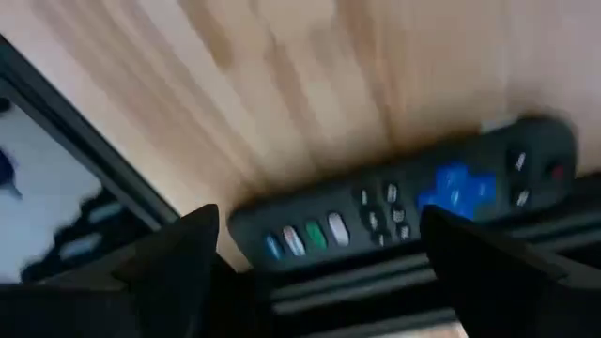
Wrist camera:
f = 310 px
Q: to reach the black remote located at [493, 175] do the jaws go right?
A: Yes.
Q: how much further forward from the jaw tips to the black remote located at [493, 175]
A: 0.8 inches.
